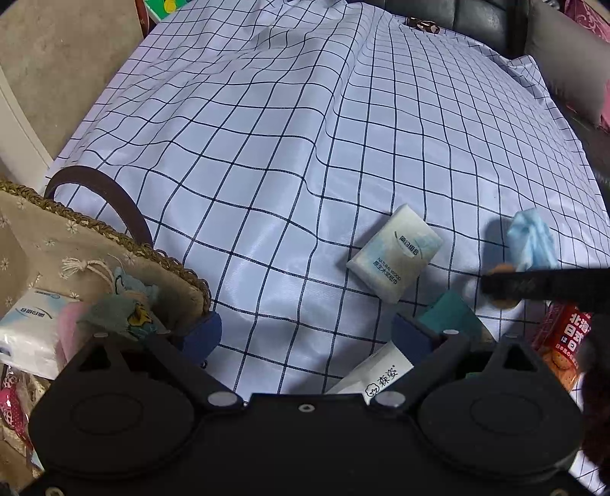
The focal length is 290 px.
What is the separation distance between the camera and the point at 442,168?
28.6 centimetres

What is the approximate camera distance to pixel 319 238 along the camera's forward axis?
250 millimetres

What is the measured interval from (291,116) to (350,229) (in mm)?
124

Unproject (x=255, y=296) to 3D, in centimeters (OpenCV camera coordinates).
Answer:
(-4.0, 3.7, 21.9)

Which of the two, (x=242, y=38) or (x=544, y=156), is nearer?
(x=544, y=156)

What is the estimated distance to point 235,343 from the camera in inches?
8.55

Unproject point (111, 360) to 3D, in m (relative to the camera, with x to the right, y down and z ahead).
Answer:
(-0.059, 0.034, 0.066)

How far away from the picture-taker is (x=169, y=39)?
39.9cm

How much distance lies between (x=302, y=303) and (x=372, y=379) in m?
0.09

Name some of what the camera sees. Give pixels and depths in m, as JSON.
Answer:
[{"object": "dark grid", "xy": [305, 160], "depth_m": 0.241}, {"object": "wrapped tissue pack", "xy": [395, 254], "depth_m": 0.224}, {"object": "teal cloth", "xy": [450, 313], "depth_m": 0.192}, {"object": "woven basket", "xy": [114, 244], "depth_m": 0.134}]

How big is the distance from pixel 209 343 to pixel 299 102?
9.62 inches

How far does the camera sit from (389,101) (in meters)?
0.33

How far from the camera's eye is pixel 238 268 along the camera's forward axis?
0.21 metres

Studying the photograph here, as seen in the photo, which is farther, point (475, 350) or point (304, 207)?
point (304, 207)

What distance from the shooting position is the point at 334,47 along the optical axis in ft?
1.00

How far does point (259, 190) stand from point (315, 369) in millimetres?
153

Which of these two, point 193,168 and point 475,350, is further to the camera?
point 193,168

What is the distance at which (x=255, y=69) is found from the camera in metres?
0.31
